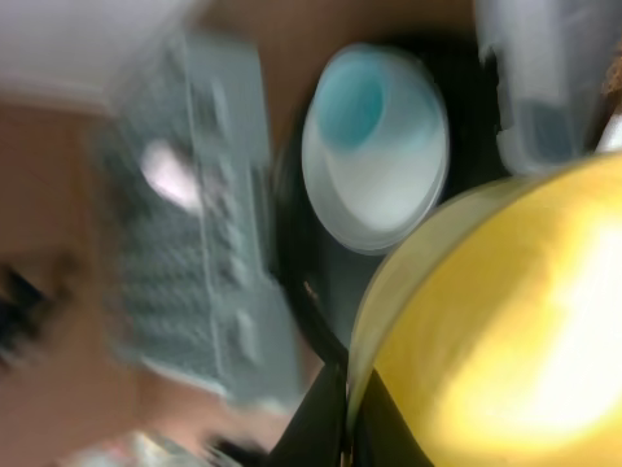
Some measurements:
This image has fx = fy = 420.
distance from camera to the spot at pixel (235, 445)? Roughly is fine.
=> roughly 680 millimeters
Is the spot at pixel (188, 212) nearer to the point the photo was taken from than the spot at pixel (231, 334)?
=> no
I'd like the distance from the camera to the spot at pixel (515, 36). Roughly is fine.
=> roughly 258 millimeters
is the spot at pixel (219, 239) more distant from the lens than the spot at pixel (472, 64)
=> yes
camera to the spot at pixel (310, 234) distance pls
Roughly is fine.
=> roughly 525 millimeters
Please compute the straight-line distance between the spot at pixel (310, 234) and the spot at pixel (515, 36). Roughly is fine.
=> roughly 323 millimeters
